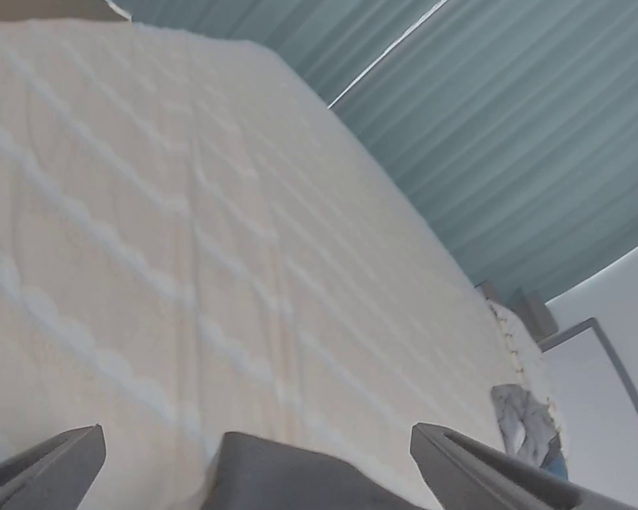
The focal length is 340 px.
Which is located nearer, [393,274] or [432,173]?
[393,274]

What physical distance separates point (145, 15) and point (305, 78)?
2.897ft

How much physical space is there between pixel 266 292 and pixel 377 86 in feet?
4.685

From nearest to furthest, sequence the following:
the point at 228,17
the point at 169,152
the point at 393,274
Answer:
the point at 169,152
the point at 393,274
the point at 228,17

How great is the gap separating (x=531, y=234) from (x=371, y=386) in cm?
176.4

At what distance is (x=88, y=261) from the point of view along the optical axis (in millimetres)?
184

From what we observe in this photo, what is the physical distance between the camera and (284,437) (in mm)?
238

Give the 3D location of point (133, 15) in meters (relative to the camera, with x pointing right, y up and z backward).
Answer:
(-0.884, 1.251, -1.339)

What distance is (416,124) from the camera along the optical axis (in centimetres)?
152.7

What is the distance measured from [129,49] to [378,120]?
132.0cm

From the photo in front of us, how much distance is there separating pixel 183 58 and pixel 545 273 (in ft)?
6.934

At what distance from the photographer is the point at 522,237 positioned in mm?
1752

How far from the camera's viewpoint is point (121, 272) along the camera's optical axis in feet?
0.662

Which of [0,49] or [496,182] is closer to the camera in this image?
[0,49]

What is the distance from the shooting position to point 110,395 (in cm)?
15.4

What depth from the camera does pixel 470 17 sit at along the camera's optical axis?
125.3 centimetres

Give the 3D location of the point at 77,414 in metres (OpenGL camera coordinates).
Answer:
(-0.121, -0.083, -0.134)

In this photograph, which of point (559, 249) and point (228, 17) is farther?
point (559, 249)

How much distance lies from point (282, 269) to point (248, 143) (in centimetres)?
22.4

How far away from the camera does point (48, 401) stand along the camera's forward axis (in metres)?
0.125

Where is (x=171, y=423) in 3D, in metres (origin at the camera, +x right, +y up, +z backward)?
(-0.085, -0.101, -0.174)

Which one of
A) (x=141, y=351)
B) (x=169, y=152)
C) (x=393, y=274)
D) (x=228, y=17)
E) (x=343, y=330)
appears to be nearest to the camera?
(x=141, y=351)

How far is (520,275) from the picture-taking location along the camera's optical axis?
1885 millimetres
